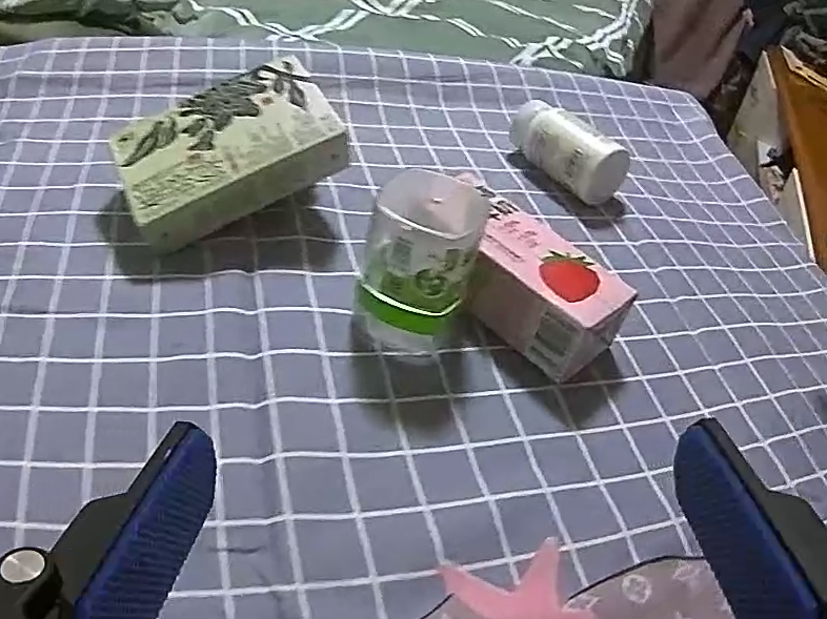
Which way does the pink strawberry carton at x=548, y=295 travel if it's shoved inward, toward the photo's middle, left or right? left
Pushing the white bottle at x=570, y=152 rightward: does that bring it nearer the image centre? no
